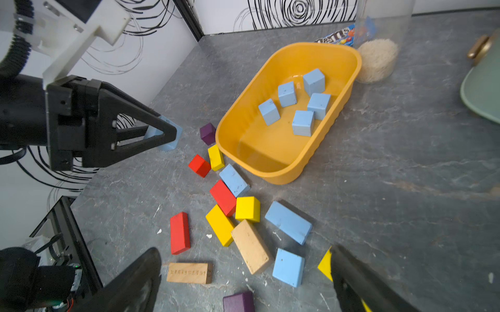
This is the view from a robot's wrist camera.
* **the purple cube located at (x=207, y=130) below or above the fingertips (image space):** Above
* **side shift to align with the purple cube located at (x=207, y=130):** Left: 83 millimeters
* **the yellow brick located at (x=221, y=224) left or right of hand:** Left
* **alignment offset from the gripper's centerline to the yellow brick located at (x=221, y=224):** Left: 39 millimeters, then down: 131 millimeters
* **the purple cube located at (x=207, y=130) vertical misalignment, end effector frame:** Down: 37 millimeters
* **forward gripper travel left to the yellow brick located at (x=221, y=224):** 142 millimeters
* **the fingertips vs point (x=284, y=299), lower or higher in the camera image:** Higher
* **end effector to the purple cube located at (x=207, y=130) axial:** 297 millimeters
